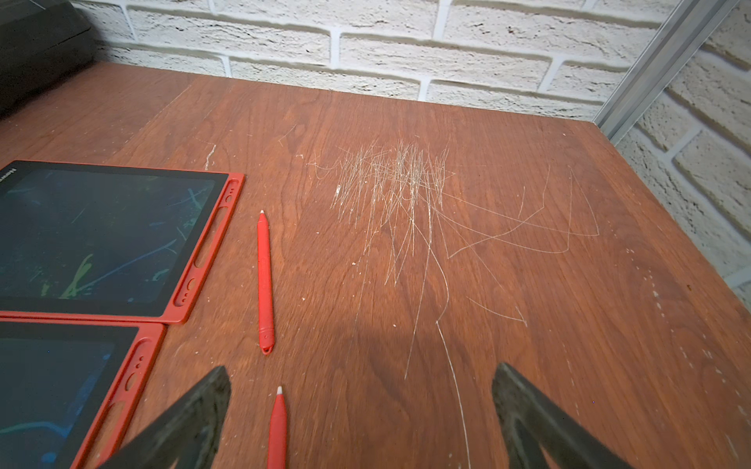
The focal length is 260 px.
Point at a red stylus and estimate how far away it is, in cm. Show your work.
Position in the image: (264, 248)
Endpoints: (261, 210), (267, 354)
Size in pixels = √((267 − 261)² + (354 − 210)²) = 144 px
Physical size ≈ 11.3 cm
Distance from the camera = focal length × physical size ÷ size in pixels = 260 × 11.3 ÷ 144 = 20.4 cm
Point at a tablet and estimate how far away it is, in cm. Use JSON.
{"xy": [108, 246], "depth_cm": 20.0}
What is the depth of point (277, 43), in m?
0.370
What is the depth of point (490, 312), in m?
0.193
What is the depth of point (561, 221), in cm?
25.7
